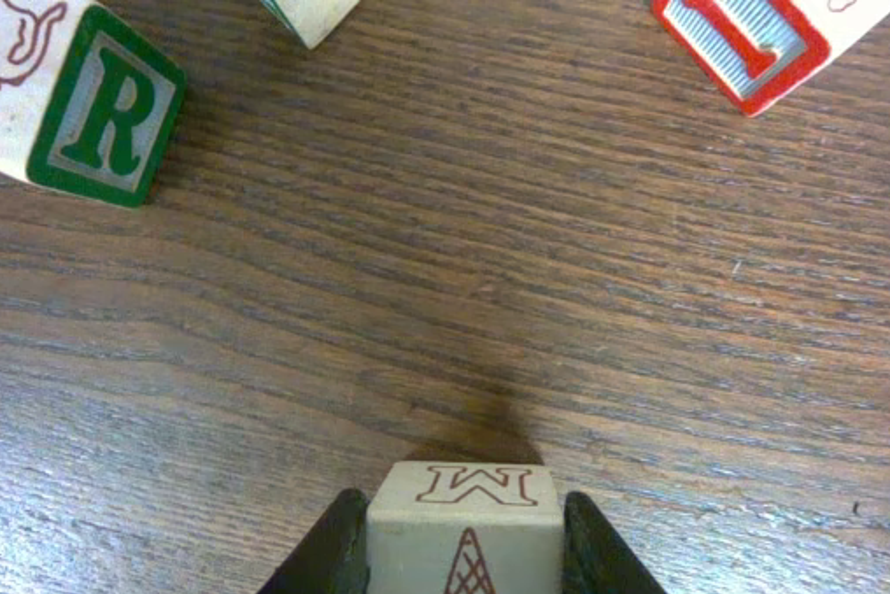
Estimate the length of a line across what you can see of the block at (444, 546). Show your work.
Physical size ~ 2.8 cm
Edge pixels: (368, 546), (563, 546)
Size in pixels = 563 - 368 = 195 px
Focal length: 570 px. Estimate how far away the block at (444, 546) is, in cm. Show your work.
Depth = focal length * physical size / size in pixels = 570 * 2.8 / 195 = 8.2 cm
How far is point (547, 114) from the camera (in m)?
0.115
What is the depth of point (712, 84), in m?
0.113
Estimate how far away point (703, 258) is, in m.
0.113
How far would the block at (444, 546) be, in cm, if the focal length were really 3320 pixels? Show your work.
Depth = focal length * physical size / size in pixels = 3320 * 2.8 / 195 = 47.7 cm
